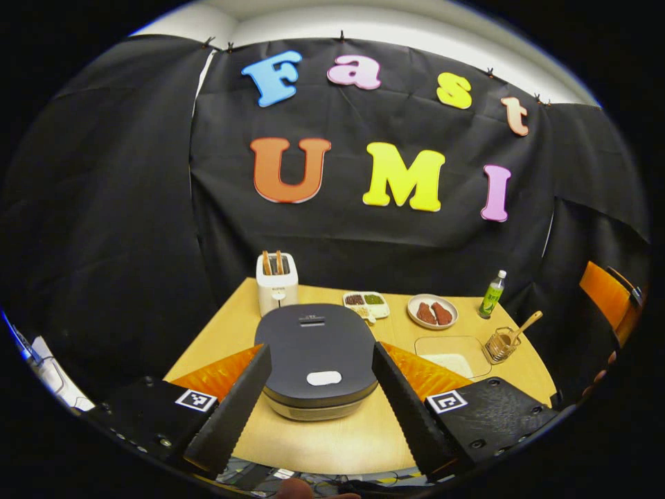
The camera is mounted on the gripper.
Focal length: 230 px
How far from the camera would you say the surface at 170,295 is? The z-distance from the camera to the surface at 170,295 is 712 mm.
depth of the surface at 235,125 From the viewpoint of this photo, the surface at 235,125 is 699 mm away.
How much distance separates the camera from the surface at 376,174? The camera sees the surface at 376,174 at a depth of 780 mm.
The surface at 224,278 — depth? The surface at 224,278 lies at roughly 933 mm from the camera.
Answer this for the image: the surface at 152,228 closer to the camera than the surface at 246,144? True or false? true
